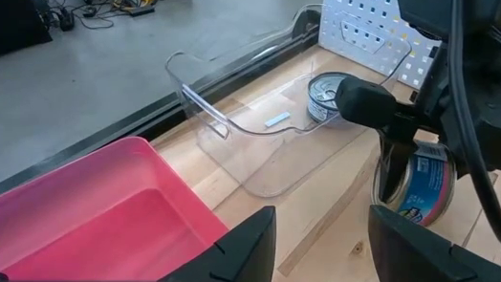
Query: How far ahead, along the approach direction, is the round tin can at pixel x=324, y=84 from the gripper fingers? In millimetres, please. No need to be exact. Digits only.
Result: 342
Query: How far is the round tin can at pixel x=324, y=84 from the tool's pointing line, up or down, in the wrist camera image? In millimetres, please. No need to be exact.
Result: 11 up
